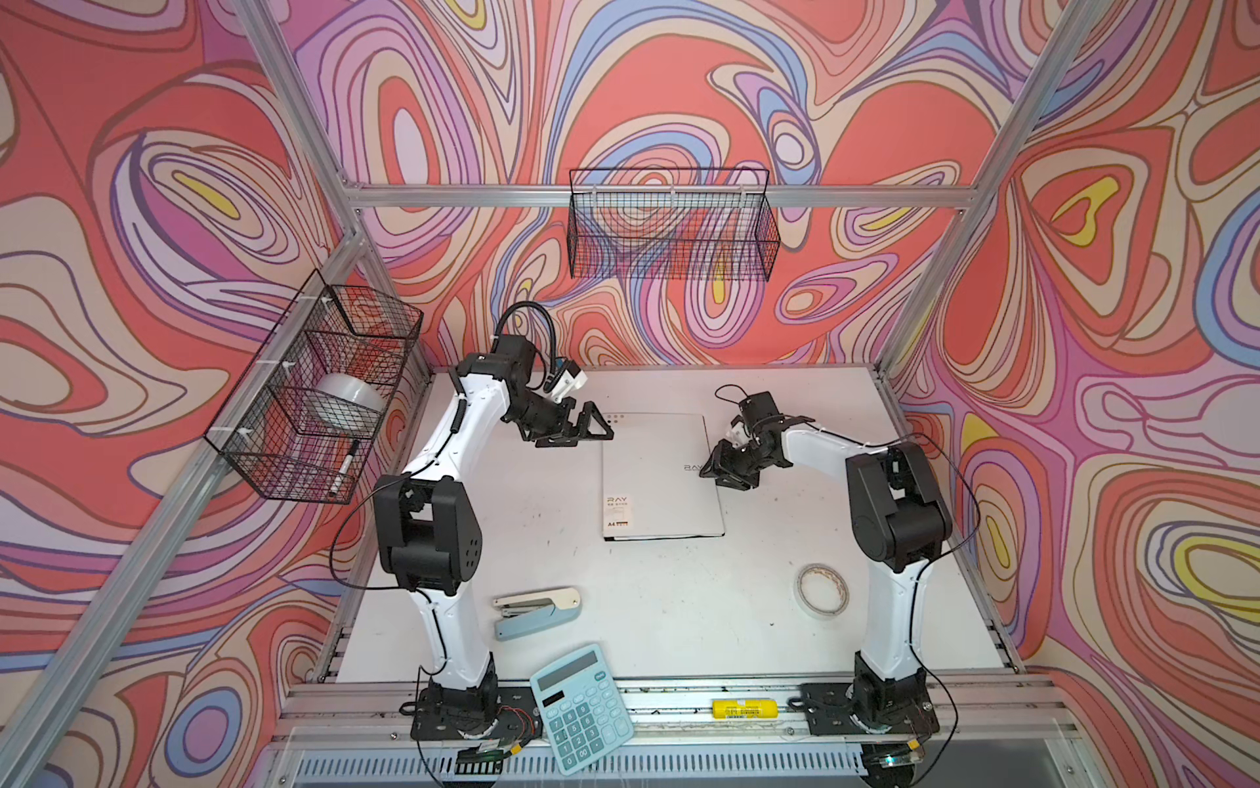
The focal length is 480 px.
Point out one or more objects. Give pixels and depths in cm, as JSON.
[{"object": "blue cream stapler", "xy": [531, 613], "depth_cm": 82.2}, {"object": "clear tape roll", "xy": [802, 603], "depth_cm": 84.6}, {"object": "teal calculator", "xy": [584, 715], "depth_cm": 72.6}]
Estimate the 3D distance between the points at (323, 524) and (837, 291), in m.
1.174
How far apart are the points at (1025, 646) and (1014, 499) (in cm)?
25.7
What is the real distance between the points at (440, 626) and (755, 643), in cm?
51.9
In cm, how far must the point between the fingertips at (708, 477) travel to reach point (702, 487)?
2.4
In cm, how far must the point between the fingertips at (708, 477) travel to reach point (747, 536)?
14.4
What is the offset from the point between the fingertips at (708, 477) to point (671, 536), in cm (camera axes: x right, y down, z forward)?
-8.5, 10.2, -8.3
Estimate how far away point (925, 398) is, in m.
1.113
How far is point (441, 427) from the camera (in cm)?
56.8
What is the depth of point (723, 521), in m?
0.955
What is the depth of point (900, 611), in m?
0.602
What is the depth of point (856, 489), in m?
0.582
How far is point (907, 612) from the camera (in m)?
0.600
